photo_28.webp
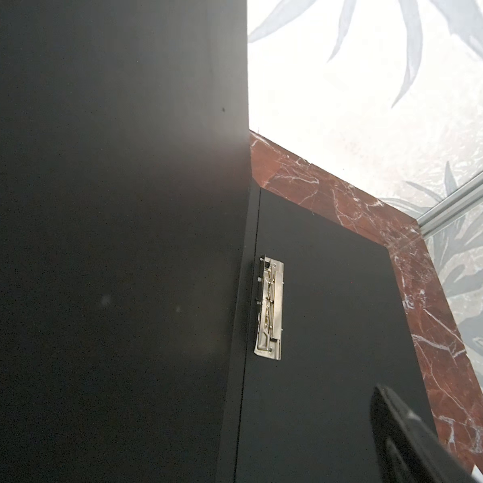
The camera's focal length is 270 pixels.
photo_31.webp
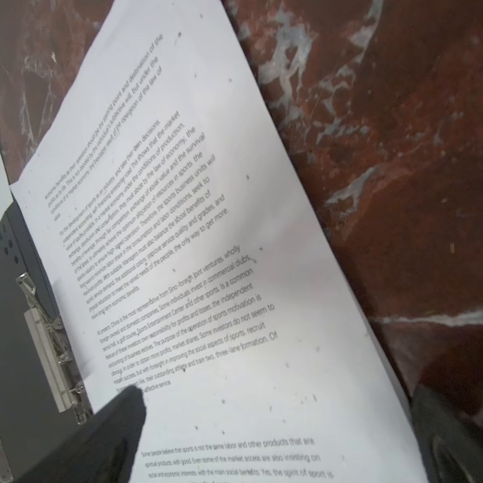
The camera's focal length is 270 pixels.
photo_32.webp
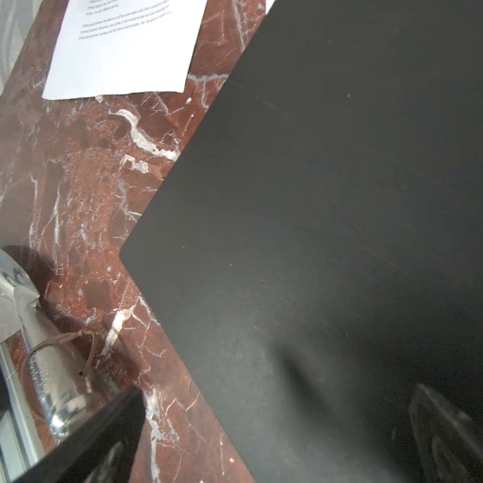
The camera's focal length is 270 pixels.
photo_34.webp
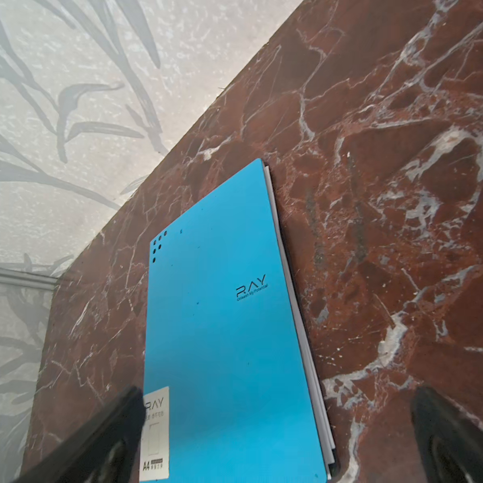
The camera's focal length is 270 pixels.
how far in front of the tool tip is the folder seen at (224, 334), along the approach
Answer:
15.8 centimetres from the fingertips.
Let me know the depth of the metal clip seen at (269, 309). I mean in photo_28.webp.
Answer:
I'd say 25.7 centimetres.
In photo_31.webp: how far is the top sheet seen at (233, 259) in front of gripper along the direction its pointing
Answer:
It's 4.7 centimetres.
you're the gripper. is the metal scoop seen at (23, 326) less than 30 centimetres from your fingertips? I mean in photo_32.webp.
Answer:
Yep
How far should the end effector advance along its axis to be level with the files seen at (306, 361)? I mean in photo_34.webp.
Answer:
The files seen at (306, 361) is 10.3 centimetres ahead.
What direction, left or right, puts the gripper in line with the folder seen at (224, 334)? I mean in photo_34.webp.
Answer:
It's left for the folder seen at (224, 334).
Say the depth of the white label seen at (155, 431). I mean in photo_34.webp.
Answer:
31.6 centimetres, roughly.
